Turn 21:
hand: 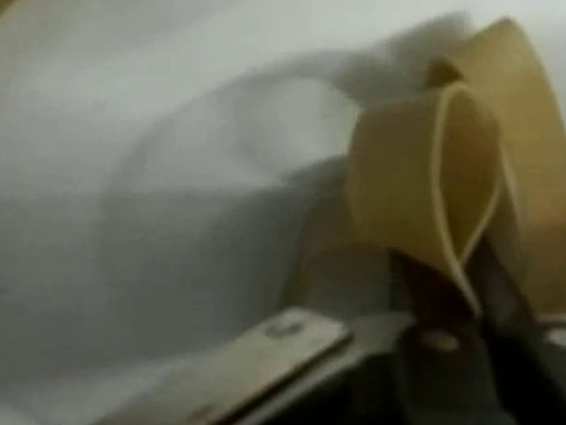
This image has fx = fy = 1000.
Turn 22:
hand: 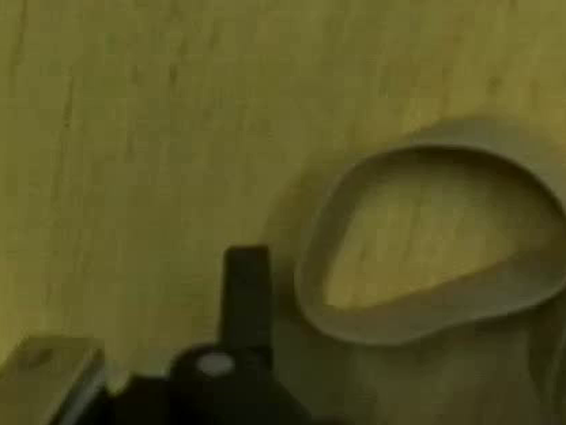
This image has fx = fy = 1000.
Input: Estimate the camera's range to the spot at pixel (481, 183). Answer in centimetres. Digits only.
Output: 16.6
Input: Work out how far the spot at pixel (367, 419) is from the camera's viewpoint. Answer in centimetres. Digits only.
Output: 18.8
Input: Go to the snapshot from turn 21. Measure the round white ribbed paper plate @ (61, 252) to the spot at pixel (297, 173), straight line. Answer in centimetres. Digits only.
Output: 4.5
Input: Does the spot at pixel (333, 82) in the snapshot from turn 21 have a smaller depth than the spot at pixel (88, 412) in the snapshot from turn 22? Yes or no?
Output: No
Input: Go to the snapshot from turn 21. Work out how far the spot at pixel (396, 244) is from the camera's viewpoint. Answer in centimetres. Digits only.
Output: 14.8
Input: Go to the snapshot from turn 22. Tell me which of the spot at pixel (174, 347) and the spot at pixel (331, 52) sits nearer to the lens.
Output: spot at pixel (331, 52)
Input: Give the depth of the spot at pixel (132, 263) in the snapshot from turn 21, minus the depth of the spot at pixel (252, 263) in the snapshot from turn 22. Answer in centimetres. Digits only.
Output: 2.7
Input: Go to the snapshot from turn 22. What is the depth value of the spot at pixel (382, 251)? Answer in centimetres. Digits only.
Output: 17.5
